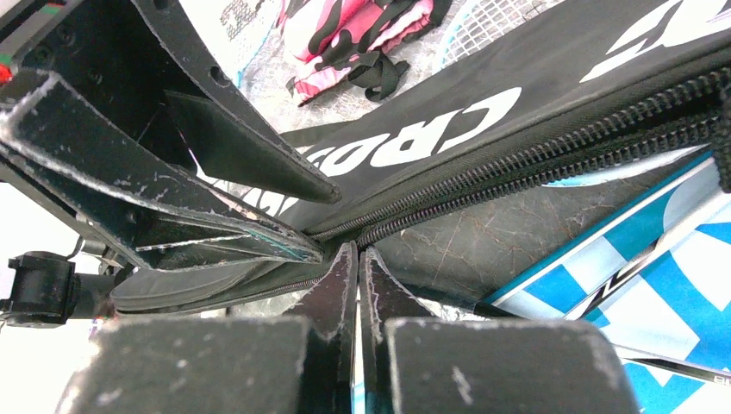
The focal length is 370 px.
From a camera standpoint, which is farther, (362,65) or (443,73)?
(362,65)

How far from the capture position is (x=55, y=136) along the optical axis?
100 mm

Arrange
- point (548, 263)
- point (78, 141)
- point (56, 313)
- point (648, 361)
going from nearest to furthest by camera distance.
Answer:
point (78, 141) < point (648, 361) < point (548, 263) < point (56, 313)

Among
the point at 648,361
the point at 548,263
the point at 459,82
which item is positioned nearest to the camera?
the point at 648,361

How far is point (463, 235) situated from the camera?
277 mm

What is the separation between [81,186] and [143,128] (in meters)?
0.041

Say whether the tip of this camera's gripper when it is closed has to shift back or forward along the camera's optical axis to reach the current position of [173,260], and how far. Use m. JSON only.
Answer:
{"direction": "forward", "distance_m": 0.023}

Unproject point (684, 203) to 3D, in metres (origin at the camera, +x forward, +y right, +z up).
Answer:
(0.192, 0.167, 0.003)

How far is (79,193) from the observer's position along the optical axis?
0.396 feet

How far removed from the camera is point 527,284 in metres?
0.230

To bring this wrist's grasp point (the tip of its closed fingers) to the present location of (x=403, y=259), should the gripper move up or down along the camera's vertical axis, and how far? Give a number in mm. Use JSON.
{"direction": "down", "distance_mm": 24}

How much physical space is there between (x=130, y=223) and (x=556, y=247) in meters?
0.236

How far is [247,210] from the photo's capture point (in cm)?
14.9

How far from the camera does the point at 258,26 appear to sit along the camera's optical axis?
1.588 feet

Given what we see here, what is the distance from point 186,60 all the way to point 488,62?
0.669ft

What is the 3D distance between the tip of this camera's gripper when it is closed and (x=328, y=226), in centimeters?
2.2

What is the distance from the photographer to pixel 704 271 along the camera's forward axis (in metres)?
0.181

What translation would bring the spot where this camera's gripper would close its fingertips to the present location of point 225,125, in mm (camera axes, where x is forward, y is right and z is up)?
(10, -58, 52)

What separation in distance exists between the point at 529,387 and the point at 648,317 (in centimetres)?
21.0

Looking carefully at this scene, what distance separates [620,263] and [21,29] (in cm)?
27.1

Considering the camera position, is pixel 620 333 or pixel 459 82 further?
pixel 459 82

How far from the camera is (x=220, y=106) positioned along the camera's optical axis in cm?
15.2

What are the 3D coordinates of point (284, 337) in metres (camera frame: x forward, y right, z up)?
(0.034, -0.007, -0.012)

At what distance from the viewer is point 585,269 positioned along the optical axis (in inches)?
8.37

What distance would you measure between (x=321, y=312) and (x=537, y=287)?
187 mm

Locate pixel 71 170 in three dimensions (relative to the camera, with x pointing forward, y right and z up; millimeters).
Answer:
(105, -83, 11)

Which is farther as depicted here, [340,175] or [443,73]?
[443,73]
